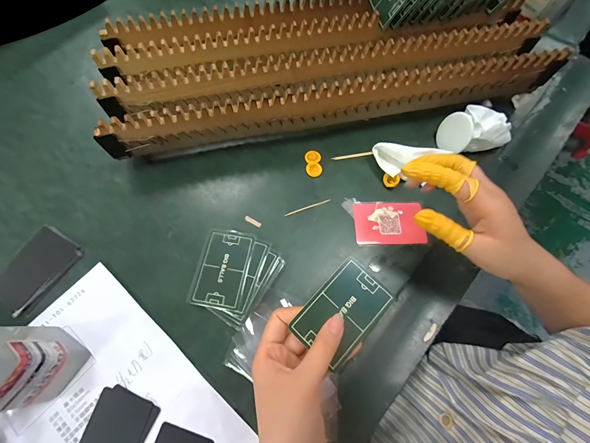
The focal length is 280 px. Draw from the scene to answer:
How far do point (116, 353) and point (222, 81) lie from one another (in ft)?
1.09

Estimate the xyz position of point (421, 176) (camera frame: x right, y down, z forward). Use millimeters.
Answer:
(112, -39, 247)

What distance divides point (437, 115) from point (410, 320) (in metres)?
0.28

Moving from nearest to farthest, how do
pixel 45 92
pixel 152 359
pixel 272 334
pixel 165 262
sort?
pixel 272 334
pixel 152 359
pixel 165 262
pixel 45 92

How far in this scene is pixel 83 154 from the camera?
382 mm

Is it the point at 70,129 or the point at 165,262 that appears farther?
the point at 70,129

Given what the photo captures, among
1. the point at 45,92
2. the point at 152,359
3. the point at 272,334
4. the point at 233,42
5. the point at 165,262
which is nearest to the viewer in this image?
the point at 272,334

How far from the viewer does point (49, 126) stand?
40.3 centimetres

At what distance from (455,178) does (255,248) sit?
0.703 ft

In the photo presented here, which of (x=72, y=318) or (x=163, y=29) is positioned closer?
(x=72, y=318)

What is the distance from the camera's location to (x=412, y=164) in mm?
250

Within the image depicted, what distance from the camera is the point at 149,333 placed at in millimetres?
299

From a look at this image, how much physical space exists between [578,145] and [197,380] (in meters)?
1.71

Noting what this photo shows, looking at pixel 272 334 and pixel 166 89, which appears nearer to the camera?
pixel 272 334

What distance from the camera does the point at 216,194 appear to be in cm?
36.2

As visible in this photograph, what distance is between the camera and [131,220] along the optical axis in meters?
0.34

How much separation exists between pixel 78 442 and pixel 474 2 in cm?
67.4

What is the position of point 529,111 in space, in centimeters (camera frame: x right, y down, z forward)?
(34.7, -16.2, 41.4)

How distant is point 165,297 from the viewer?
312mm

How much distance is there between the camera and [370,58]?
36.2 centimetres

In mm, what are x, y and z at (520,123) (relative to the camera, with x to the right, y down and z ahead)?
(324, -141, 402)

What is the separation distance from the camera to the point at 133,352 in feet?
0.96

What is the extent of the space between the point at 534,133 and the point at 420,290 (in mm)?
302
